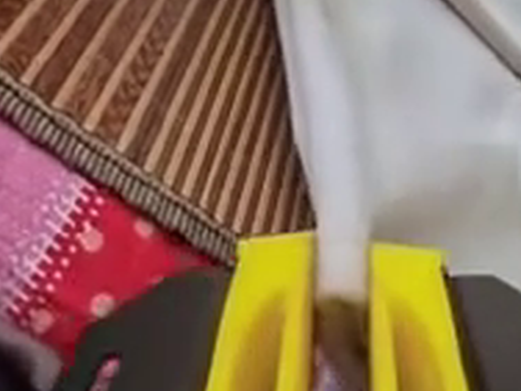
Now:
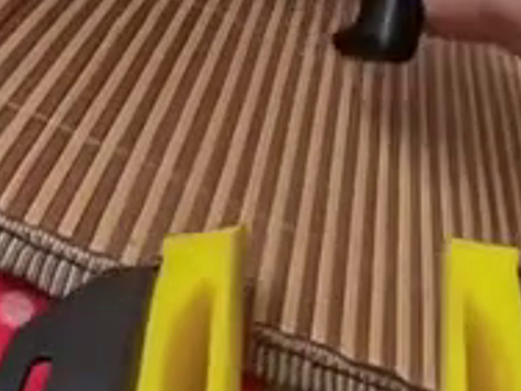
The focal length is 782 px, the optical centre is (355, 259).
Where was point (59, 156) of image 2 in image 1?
[229, 170]
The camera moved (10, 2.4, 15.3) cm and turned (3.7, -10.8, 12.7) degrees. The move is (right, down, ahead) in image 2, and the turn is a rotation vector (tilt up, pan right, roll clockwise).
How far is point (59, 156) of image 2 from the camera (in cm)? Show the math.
In image 1: (229, 170)
Lens distortion: too large to triangulate
Estimated depth: about 24.1 cm
